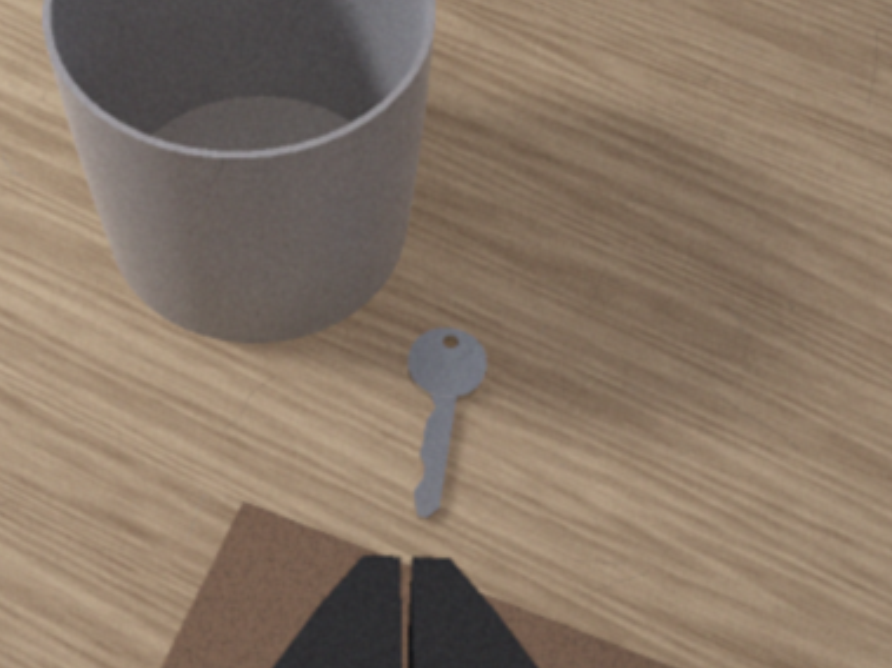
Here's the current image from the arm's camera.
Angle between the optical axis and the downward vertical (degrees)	31
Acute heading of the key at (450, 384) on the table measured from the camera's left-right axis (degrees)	89
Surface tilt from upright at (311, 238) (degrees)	2
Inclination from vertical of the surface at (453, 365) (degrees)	90
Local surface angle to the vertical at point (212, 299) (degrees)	3
